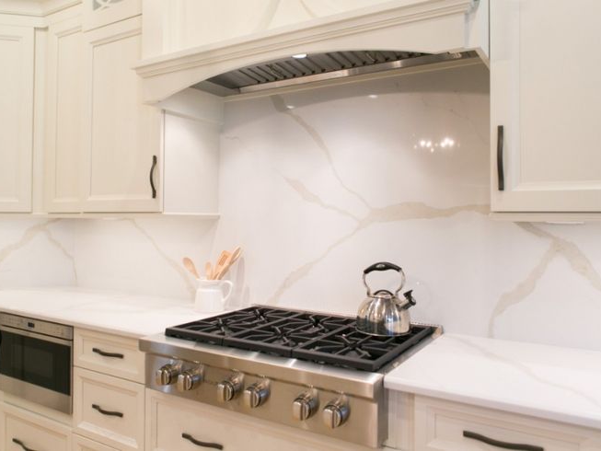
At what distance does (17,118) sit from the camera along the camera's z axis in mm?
2485

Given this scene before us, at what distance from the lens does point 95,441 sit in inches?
71.0

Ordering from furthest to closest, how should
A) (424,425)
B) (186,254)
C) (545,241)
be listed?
1. (186,254)
2. (545,241)
3. (424,425)

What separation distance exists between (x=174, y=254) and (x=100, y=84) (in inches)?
35.6

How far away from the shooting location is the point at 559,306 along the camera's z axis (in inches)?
61.0

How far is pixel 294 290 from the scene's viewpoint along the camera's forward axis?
80.9 inches

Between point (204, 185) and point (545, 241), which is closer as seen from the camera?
point (545, 241)

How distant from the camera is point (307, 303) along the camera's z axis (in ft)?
6.62

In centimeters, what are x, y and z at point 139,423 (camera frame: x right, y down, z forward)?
(-58, 72, 168)

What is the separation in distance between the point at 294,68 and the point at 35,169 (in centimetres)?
158

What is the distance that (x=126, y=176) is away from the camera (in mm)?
2126

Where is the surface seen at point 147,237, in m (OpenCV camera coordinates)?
(-0.83, 0.06, 2.53)

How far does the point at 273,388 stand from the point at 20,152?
2.02 m

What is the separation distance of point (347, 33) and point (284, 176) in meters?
0.75

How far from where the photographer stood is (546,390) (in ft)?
3.72

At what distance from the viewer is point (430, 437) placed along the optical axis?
1197mm

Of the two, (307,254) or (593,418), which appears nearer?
(593,418)

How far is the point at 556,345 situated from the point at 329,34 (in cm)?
127

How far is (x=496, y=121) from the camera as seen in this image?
132 centimetres

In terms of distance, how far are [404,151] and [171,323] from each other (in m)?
1.14

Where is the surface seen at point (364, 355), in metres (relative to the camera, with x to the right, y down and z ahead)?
(0.18, 0.37, 1.32)

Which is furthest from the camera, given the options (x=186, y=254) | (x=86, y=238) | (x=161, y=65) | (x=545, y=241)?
(x=86, y=238)
